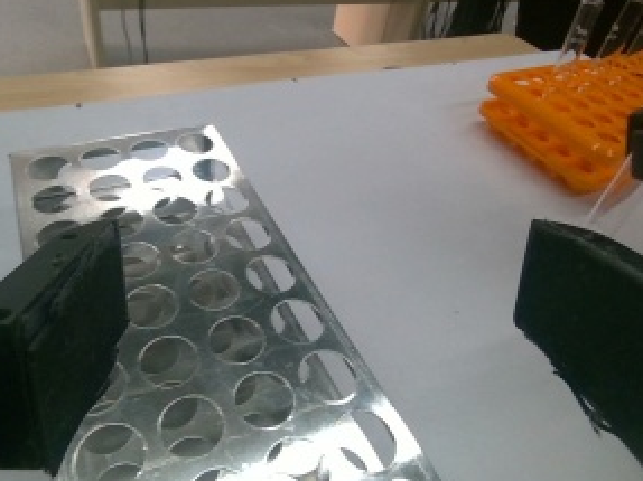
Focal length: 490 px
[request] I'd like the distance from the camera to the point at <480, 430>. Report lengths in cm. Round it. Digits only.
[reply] 24
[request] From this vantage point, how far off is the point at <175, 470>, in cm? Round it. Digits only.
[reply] 13
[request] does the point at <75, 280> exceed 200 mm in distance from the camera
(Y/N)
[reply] N.
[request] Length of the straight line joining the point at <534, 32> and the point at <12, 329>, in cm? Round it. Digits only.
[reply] 160
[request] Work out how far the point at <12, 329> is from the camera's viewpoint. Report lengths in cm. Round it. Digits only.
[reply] 6
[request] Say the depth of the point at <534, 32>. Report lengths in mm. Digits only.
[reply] 1410
